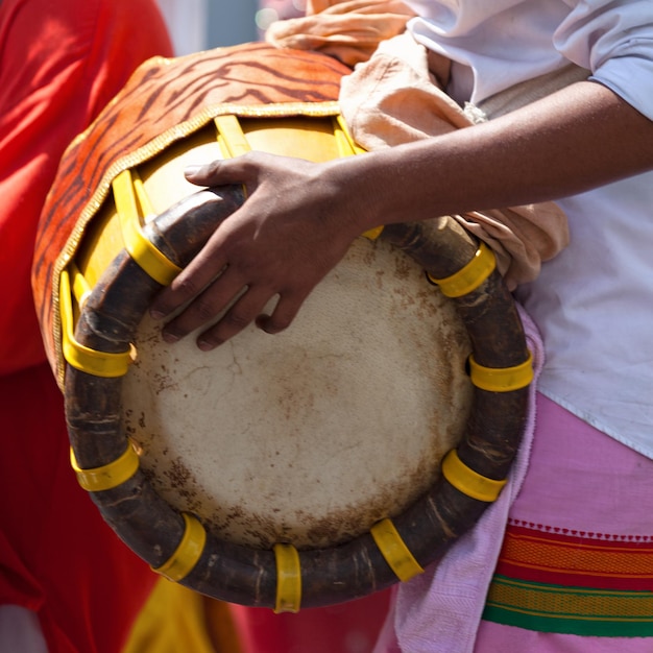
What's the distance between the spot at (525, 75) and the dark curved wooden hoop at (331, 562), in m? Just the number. 0.396
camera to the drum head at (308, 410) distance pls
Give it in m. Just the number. 1.141
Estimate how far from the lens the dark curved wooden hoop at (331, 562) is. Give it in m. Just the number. 1.163
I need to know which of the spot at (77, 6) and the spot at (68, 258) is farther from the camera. spot at (77, 6)
